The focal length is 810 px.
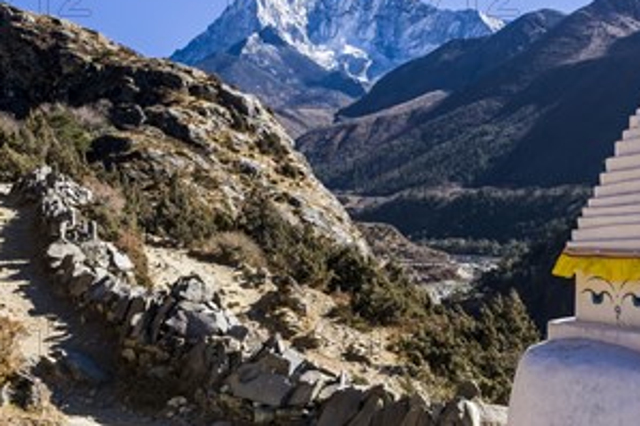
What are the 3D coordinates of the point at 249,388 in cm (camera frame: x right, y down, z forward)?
(-83, 212, 994)

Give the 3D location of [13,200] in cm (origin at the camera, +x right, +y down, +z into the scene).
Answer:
(-666, -27, 1904)

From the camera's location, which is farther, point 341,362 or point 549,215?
point 549,215

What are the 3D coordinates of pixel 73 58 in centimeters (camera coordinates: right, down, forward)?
(-1082, -686, 3825)

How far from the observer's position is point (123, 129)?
30.6 metres

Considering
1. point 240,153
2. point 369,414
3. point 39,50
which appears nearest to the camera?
point 369,414

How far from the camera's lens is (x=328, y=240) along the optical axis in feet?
79.5

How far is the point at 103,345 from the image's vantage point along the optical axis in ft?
39.3

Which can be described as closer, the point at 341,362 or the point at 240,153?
the point at 341,362

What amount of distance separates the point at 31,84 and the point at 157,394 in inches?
1196

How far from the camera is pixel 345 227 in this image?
29.1m

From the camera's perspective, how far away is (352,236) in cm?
2875

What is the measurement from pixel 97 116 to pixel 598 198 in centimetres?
2773

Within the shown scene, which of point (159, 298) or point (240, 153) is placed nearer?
point (159, 298)

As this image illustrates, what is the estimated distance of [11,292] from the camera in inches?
527

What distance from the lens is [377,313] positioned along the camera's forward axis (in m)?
14.9

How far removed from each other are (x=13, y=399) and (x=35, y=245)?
6.85m

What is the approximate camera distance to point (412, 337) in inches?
552

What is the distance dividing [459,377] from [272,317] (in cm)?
339

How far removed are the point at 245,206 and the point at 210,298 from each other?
12.2 meters

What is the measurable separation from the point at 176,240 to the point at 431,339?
6.90 metres

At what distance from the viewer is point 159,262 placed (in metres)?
16.4

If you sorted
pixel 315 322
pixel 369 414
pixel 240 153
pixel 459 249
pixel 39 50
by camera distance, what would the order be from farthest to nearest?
1. pixel 459 249
2. pixel 39 50
3. pixel 240 153
4. pixel 315 322
5. pixel 369 414
